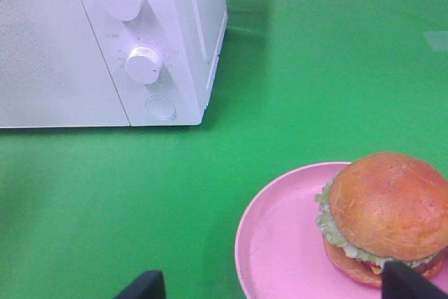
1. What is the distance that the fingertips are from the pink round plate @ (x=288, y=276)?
28.5 cm
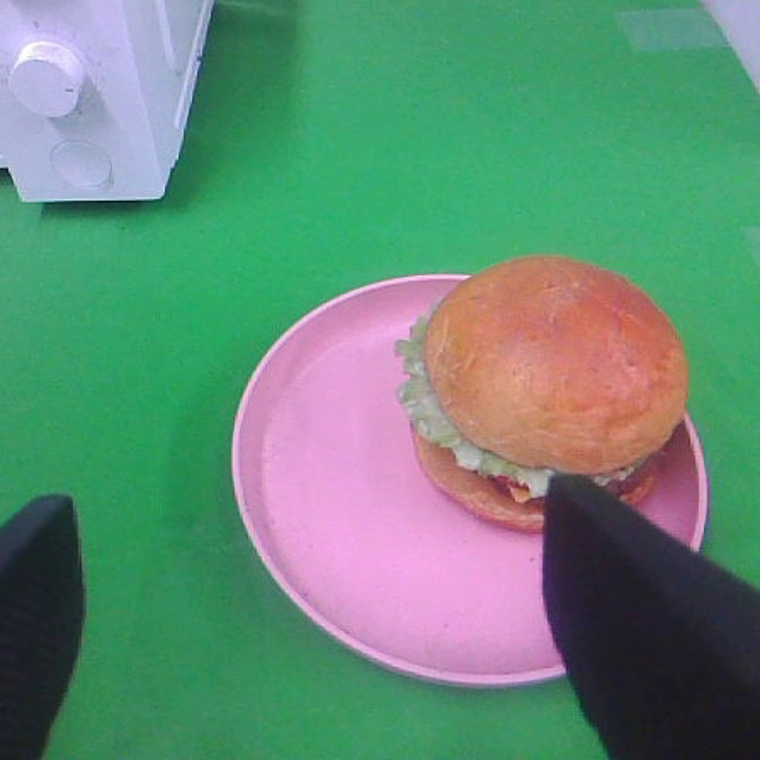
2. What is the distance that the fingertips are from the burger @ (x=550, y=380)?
23.2 cm
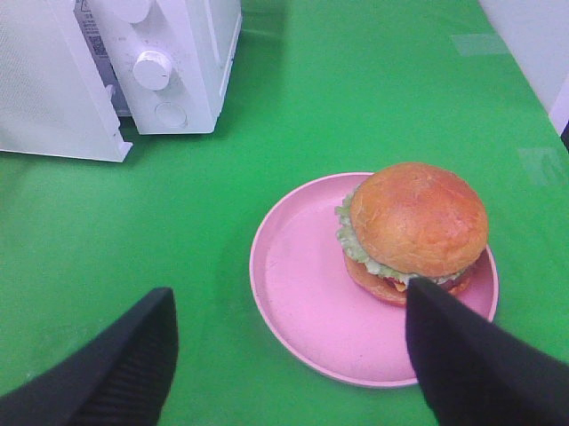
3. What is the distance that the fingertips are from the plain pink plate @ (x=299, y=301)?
28.1 cm
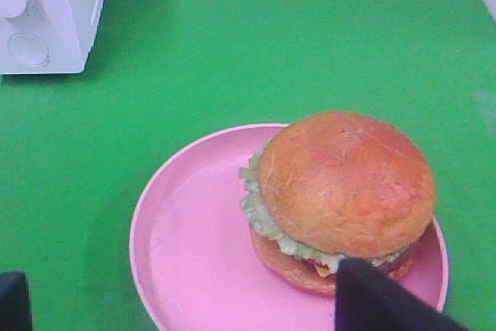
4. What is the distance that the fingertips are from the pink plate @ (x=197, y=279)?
28.5 cm
